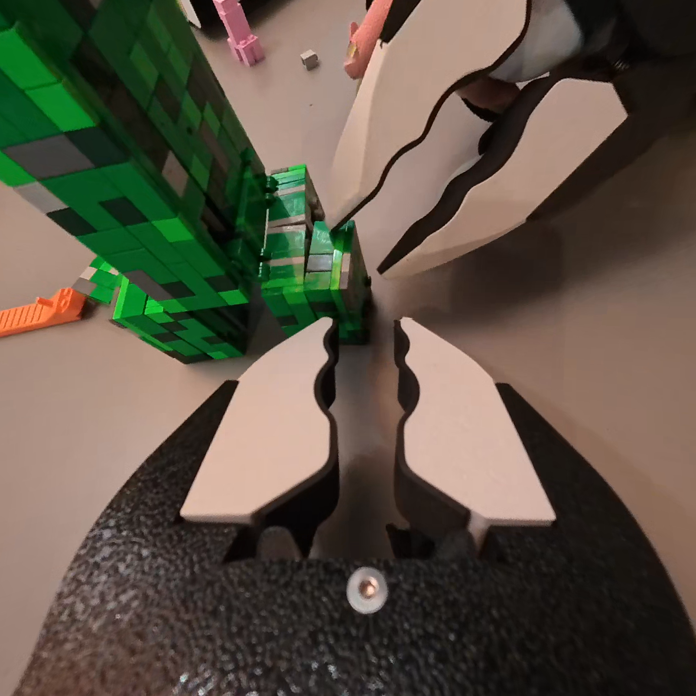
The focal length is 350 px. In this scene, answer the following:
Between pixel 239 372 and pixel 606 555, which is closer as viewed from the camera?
pixel 606 555

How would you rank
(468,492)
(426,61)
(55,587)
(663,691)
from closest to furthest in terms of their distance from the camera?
(663,691) → (468,492) → (426,61) → (55,587)

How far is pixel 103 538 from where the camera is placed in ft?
0.201

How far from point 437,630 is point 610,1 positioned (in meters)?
0.157

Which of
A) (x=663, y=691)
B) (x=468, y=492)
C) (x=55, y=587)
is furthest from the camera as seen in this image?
(x=55, y=587)

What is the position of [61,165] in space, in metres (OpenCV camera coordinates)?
(-0.064, -0.041, 0.081)

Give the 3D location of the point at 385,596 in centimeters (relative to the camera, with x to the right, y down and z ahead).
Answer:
(0.5, 3.5, 4.9)

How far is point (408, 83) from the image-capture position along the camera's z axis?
0.102m

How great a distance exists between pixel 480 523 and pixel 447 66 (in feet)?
0.394

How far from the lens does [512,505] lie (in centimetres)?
6.3

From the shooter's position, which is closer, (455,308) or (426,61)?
(426,61)

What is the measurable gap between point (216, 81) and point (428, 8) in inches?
2.86

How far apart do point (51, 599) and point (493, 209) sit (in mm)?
233

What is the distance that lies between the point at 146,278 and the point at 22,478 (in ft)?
0.456

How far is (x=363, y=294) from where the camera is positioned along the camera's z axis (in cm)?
15.7

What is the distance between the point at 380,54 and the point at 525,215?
0.069 m

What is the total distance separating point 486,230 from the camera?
0.406 feet

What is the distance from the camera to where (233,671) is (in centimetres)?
4.3

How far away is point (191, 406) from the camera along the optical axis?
0.570ft

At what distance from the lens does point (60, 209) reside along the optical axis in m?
0.092

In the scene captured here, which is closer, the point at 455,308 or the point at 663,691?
the point at 663,691

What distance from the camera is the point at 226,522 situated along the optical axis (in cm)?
6.3

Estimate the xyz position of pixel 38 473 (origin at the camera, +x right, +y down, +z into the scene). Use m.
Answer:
(-0.148, 0.061, 0.176)
